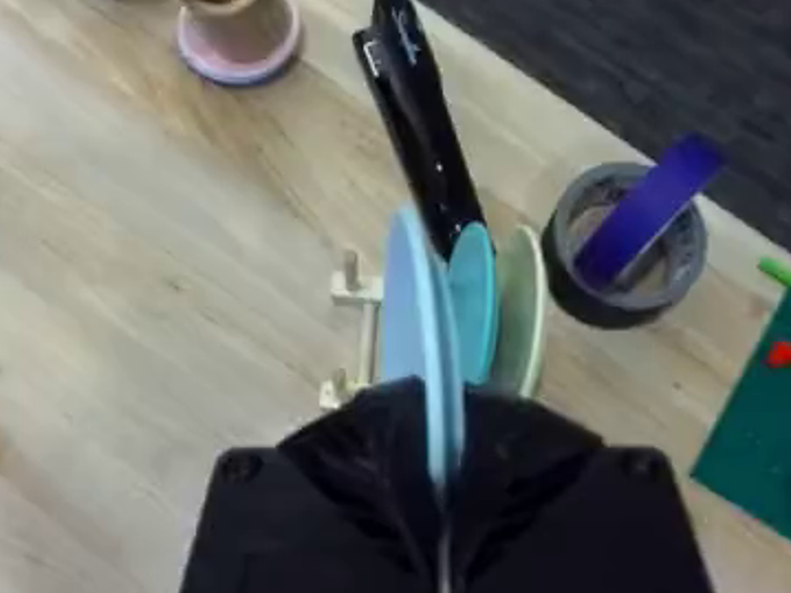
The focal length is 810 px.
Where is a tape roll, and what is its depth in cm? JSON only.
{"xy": [629, 232], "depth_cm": 40.7}
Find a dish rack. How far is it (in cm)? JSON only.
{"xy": [360, 303], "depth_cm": 49.4}
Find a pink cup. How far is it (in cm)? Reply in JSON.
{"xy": [239, 18], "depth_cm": 48.3}
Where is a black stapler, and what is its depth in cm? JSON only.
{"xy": [415, 117], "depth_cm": 48.1}
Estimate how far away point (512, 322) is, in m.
0.409
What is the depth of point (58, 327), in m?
0.487
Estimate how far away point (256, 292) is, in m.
0.501
